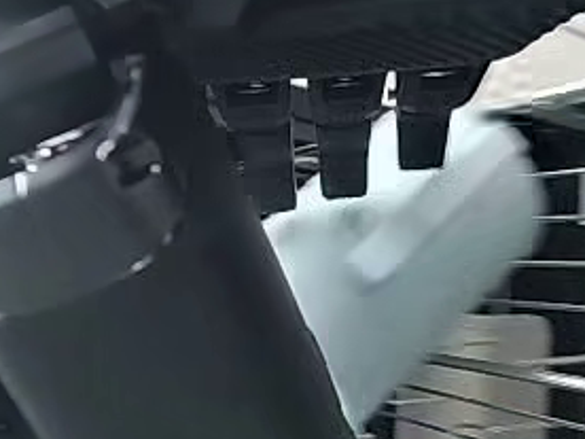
Query: how far apart the surface at (x=157, y=314) and the surface at (x=399, y=255)
In mm, please.
Result: 141 millimeters
Query: What depth does the camera see the surface at (x=51, y=427) at in mm?
Result: 71 millimeters
Query: Depth difference? the surface at (x=429, y=94) vs. the surface at (x=157, y=314). In mm, please.
Result: 74 millimeters
Query: Depth to the surface at (x=30, y=433), please. In mm, please.
Result: 292 millimeters
Query: The surface at (x=268, y=317) and the surface at (x=399, y=255): which is further from the camera?
Result: the surface at (x=399, y=255)
Query: What's the depth to the surface at (x=469, y=47) in mm?
Result: 77 millimeters
Query: need distance the surface at (x=30, y=433) to the surface at (x=268, y=317)
In mm, please.
Result: 264 millimeters
